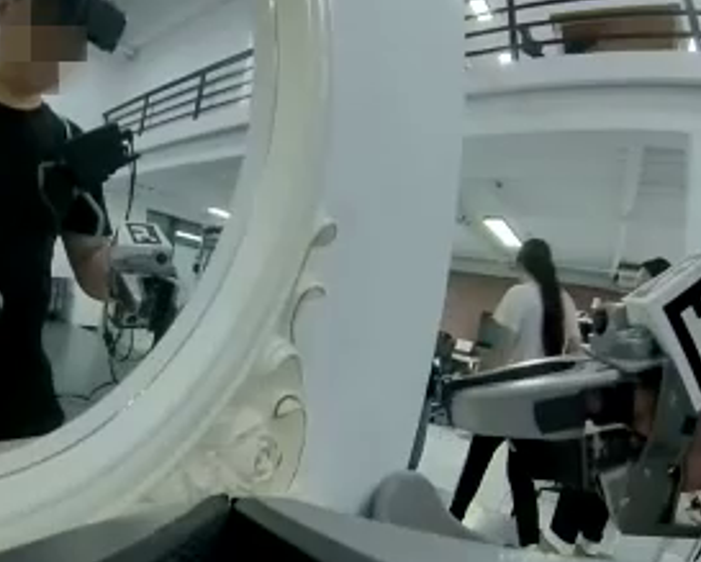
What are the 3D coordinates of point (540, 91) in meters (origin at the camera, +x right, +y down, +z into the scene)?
(1.282, -1.214, 2.475)

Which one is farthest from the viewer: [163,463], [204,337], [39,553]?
[204,337]

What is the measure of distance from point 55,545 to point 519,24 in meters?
3.556

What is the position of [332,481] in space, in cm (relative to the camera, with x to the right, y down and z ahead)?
(-1.4, 29.3, 53.7)

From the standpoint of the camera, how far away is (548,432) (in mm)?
218

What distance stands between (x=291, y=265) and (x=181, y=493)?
0.217 meters

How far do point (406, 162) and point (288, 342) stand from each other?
0.358 m

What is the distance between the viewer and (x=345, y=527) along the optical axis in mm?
86

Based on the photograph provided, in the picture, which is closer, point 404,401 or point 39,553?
point 39,553

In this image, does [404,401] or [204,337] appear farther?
[404,401]

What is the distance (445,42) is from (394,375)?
643mm

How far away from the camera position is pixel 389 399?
671 mm

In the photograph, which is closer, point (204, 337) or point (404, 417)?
point (204, 337)

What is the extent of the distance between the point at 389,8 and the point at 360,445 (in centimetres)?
64.3

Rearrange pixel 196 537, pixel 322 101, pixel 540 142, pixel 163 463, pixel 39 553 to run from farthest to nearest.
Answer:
1. pixel 540 142
2. pixel 322 101
3. pixel 163 463
4. pixel 196 537
5. pixel 39 553

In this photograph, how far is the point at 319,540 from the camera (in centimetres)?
7.8

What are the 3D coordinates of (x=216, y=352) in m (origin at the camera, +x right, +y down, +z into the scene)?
(-0.098, 0.054, 0.276)

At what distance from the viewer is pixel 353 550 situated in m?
0.075

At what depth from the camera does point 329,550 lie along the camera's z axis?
0.242ft

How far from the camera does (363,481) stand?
642 millimetres

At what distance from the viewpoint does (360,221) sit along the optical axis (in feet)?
1.549

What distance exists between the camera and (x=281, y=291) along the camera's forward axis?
1.070ft

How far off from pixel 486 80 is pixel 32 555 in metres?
3.104
